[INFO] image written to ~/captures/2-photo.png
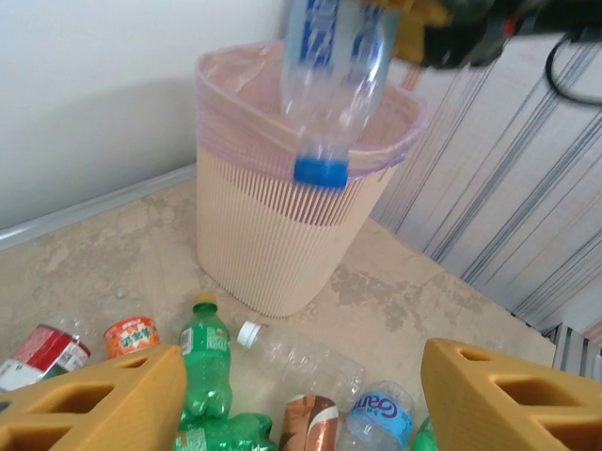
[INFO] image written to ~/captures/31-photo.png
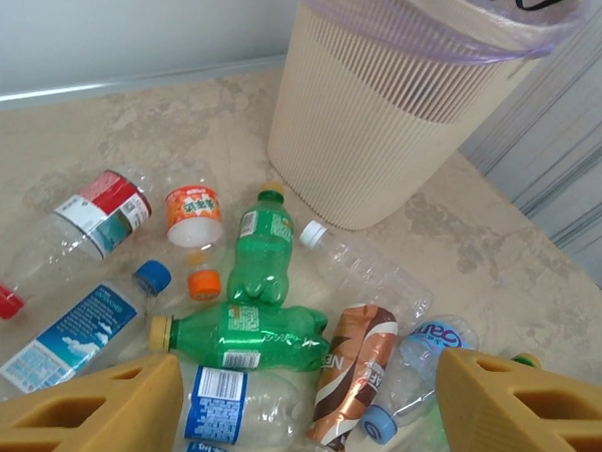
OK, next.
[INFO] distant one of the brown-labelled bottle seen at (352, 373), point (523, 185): point (523, 185)
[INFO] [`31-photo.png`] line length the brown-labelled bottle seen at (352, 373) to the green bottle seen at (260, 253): 14.4 cm
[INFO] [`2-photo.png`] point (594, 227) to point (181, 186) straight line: 72.5 cm
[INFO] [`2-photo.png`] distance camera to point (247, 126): 34.5 cm
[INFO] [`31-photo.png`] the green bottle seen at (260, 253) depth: 39.7 cm
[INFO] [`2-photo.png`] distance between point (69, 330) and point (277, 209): 25.1 cm
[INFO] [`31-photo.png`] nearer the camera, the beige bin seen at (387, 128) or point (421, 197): the beige bin seen at (387, 128)
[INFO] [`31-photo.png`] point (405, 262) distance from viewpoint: 52.2 cm
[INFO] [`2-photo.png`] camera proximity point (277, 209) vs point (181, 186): point (277, 209)
